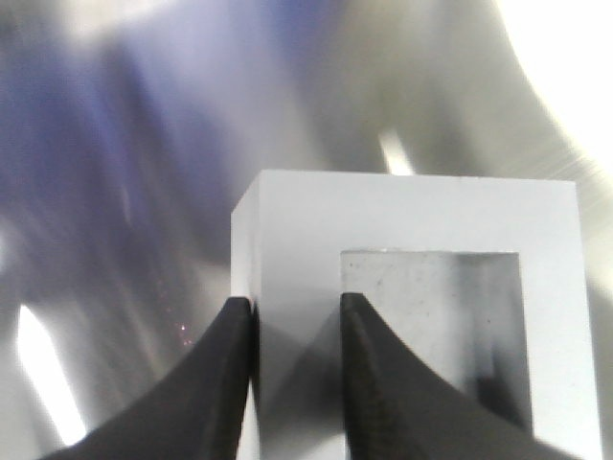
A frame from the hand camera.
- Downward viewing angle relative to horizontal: 69°
